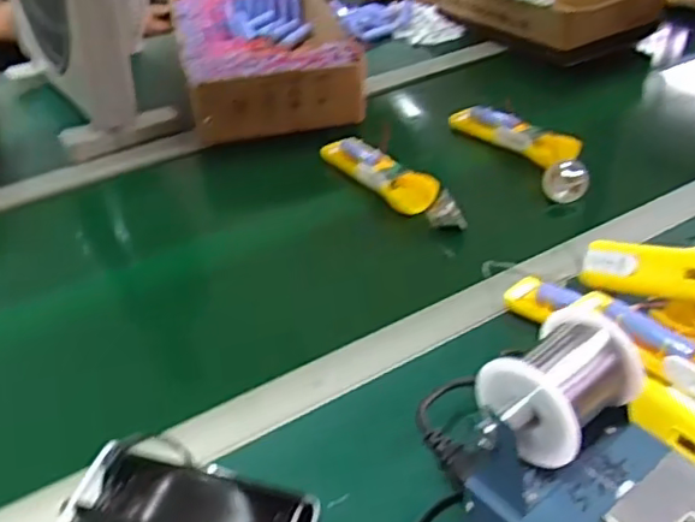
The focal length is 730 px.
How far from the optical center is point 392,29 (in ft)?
3.791

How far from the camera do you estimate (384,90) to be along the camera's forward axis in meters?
1.071

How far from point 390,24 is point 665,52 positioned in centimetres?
58.9

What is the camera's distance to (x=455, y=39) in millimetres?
1117

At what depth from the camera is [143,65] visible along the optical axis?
1.145 meters

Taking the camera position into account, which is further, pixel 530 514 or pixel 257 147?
pixel 257 147

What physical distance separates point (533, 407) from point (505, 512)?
0.201 ft

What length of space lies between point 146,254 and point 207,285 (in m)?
0.098

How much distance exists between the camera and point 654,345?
50.9cm

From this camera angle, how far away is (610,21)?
39.40 inches

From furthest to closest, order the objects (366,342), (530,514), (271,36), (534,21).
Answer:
1. (271,36)
2. (534,21)
3. (366,342)
4. (530,514)

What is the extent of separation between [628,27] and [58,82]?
0.774 meters

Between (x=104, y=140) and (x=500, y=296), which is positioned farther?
(x=104, y=140)

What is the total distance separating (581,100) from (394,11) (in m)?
0.331

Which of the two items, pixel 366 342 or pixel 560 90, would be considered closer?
pixel 366 342

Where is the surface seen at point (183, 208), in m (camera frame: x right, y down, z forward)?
(-0.224, -0.071, 0.996)

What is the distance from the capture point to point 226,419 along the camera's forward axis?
549 millimetres

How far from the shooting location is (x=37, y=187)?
2.730 ft

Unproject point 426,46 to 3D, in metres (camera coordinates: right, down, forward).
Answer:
(0.117, -0.321, 1.096)

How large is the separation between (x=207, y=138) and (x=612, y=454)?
0.619 metres

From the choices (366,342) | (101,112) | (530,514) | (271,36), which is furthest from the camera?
(271,36)

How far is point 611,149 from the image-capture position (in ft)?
4.177

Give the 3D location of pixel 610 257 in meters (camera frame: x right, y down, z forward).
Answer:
(0.221, -0.003, 0.622)
